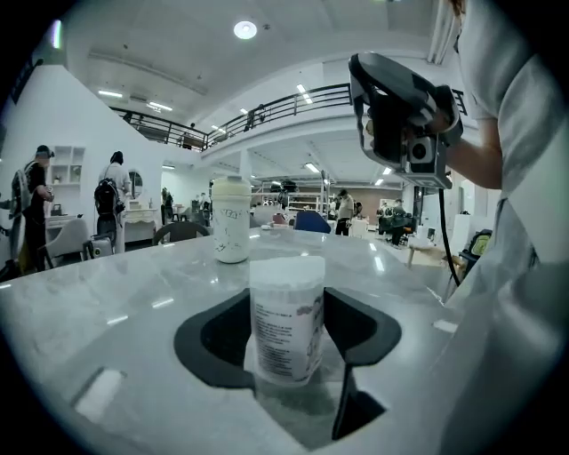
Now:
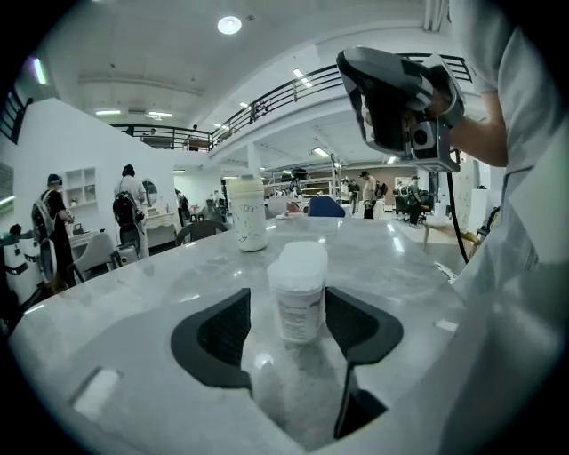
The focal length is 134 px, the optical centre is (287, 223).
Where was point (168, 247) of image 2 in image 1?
[145, 245]
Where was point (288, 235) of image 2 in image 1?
[271, 247]
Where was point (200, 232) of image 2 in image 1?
[180, 233]
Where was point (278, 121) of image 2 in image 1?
[275, 132]
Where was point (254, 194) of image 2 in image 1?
[240, 198]
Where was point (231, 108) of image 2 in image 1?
[231, 113]
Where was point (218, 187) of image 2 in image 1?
[205, 190]
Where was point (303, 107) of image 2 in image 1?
[301, 121]
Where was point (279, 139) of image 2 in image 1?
[273, 150]
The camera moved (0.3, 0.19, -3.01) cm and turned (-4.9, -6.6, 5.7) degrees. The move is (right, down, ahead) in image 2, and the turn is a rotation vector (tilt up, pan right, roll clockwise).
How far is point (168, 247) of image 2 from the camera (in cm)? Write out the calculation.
Same point in image 1: (145, 245)
Lens distortion: too large to triangulate
Depth: about 242.6 cm
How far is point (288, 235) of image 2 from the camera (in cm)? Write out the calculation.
Same point in image 1: (271, 247)
Lens distortion: small
Without the rotation = (271, 247) rotated by (4.9, 6.6, -5.7) degrees = (288, 236)
Disparity in y = 236 - 235 = 1 px, too small to triangulate
Depth: about 47.2 cm
